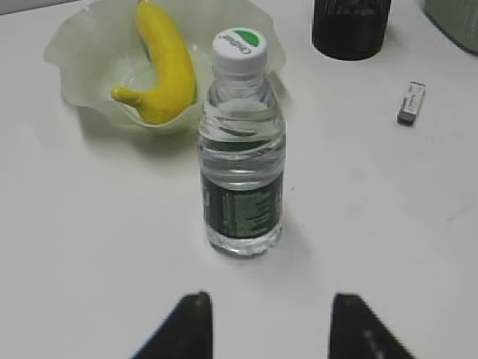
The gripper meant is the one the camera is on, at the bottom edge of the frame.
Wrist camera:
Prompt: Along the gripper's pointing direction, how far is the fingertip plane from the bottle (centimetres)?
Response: ~23.2 centimetres

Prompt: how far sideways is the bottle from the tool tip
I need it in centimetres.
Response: left 1.3 centimetres

